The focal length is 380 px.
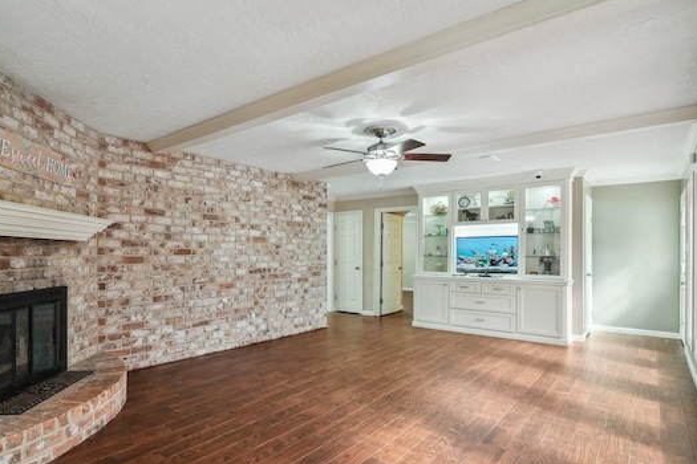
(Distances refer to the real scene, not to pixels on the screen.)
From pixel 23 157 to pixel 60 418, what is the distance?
5.88 ft

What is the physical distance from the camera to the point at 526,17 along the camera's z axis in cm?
191

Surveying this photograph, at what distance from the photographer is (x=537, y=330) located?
5.41 meters

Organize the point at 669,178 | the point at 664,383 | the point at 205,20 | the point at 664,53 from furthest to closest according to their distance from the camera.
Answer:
the point at 669,178 → the point at 664,383 → the point at 664,53 → the point at 205,20

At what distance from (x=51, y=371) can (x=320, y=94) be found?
2.94 metres

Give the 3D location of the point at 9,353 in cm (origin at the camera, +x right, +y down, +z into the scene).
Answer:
(-231, 83, 247)

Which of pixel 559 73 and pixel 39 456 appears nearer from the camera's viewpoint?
pixel 39 456

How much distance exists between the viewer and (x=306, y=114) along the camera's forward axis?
3282mm

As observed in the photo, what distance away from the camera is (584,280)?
5.56 m

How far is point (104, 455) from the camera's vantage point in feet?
7.26

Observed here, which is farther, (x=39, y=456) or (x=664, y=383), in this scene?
(x=664, y=383)

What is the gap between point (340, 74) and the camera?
2.51m

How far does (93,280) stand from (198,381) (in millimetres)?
1403

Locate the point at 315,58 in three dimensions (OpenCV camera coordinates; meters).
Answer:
(-0.21, -1.04, 2.37)

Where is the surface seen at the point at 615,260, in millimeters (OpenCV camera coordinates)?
(4122, 458, 6139)

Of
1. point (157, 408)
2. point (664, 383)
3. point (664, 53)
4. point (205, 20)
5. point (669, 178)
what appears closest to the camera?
point (205, 20)

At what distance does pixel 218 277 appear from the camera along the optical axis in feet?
15.6

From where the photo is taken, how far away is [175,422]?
2.69 meters

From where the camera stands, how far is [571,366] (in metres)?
4.28

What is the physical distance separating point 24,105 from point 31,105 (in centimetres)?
7

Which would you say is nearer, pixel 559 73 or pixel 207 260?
pixel 559 73

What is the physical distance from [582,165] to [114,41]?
17.4ft

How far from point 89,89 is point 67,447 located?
2435 mm
